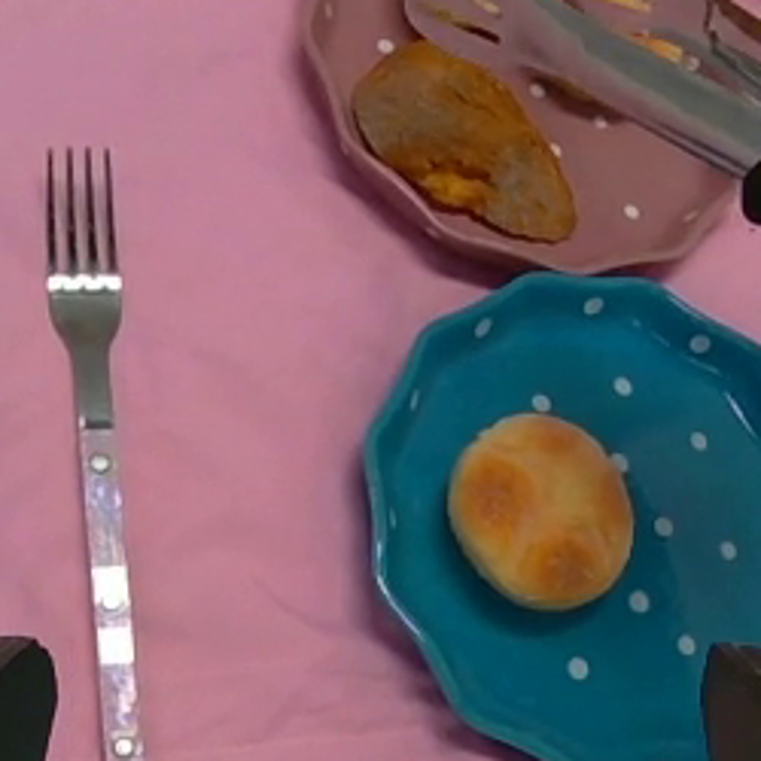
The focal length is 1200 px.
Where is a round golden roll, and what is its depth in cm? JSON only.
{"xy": [543, 519], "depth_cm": 39.1}
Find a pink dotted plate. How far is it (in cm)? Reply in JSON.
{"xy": [652, 199], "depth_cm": 49.7}
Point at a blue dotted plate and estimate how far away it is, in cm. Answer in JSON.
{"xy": [747, 537], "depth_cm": 45.7}
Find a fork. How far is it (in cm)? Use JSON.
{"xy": [83, 260], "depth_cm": 41.3}
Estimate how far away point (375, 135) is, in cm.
45.2
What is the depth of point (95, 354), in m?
0.41
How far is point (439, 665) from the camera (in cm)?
38.7
